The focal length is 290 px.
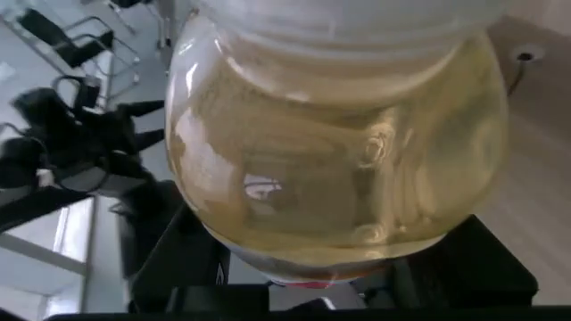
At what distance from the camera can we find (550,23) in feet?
2.009

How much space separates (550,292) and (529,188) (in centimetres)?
16.2

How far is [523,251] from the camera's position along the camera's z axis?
404 millimetres

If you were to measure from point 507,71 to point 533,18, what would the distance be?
138 millimetres

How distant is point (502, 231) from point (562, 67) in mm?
426

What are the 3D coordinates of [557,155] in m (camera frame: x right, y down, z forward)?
(0.455, -0.003, 0.476)

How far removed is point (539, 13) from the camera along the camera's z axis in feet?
2.048

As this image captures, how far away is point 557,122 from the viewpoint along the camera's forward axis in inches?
20.32

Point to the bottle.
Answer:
(339, 152)

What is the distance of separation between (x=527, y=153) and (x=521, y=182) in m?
0.065

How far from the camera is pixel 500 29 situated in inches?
28.84

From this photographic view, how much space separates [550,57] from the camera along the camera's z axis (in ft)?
2.062

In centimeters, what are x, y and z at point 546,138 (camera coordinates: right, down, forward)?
(46.1, -3.3, 50.2)

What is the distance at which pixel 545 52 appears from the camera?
0.645 metres

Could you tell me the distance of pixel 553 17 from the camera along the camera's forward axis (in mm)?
601
